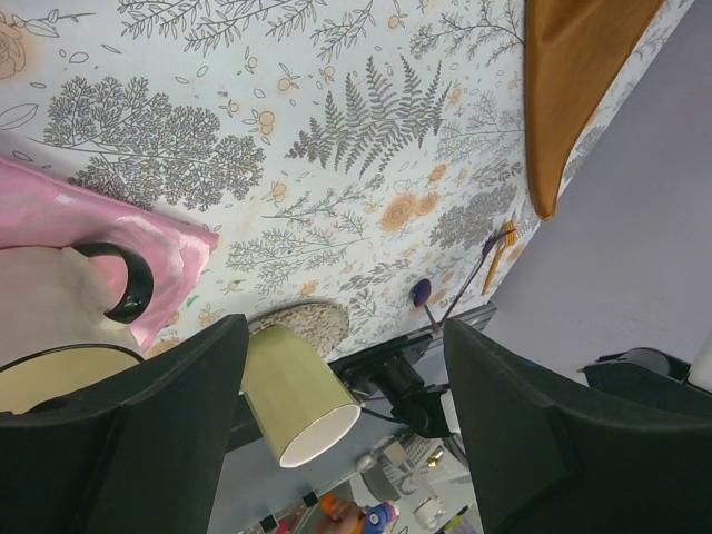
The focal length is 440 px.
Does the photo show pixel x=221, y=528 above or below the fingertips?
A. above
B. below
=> B. below
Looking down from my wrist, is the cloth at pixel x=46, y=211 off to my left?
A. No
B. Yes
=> B. Yes
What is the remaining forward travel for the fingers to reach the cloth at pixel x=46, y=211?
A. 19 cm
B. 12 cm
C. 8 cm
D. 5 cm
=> C. 8 cm
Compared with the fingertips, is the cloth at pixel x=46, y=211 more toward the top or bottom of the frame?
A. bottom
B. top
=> B. top
